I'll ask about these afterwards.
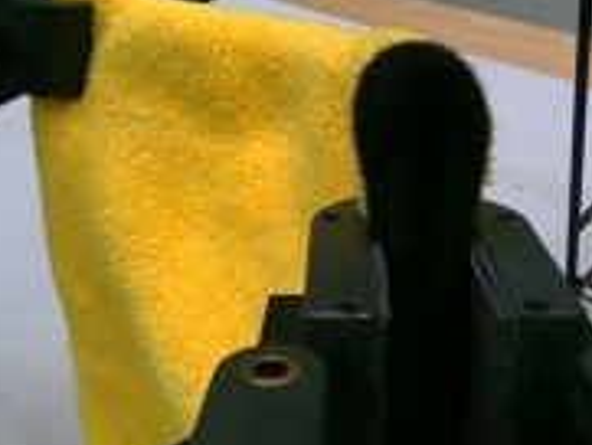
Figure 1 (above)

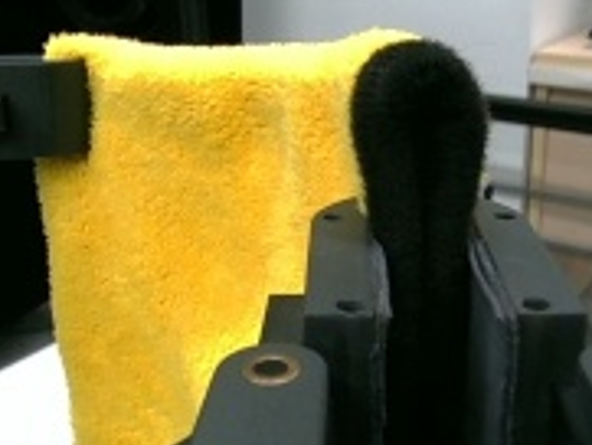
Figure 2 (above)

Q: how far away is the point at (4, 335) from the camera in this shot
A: 191.4 cm.
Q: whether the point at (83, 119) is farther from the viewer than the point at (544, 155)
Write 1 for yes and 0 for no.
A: 0
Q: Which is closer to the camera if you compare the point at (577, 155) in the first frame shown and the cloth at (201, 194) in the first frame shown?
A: The cloth at (201, 194) in the first frame shown.
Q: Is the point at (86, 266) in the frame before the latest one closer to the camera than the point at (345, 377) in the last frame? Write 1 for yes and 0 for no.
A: 0
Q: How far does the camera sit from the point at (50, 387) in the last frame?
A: 66.1 cm.
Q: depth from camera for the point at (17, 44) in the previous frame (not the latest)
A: 16.8 cm.
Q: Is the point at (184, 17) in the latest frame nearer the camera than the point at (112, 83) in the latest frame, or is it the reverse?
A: The point at (112, 83) in the latest frame.
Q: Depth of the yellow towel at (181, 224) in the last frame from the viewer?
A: 17.9 cm.
